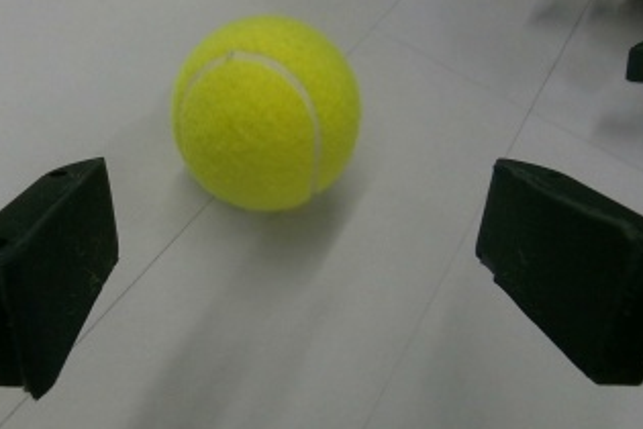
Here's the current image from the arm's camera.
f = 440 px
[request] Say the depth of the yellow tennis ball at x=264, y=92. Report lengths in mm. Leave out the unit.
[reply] 129
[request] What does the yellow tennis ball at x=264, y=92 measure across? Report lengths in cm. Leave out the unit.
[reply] 6.1
